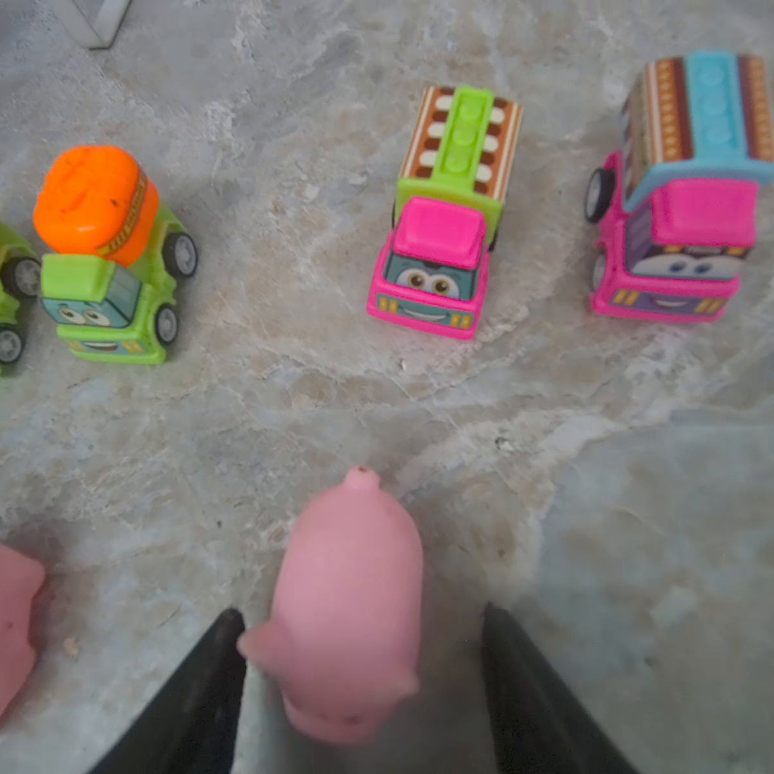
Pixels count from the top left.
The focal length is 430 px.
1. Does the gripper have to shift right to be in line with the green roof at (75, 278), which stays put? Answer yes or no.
no
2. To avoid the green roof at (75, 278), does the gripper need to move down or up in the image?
down
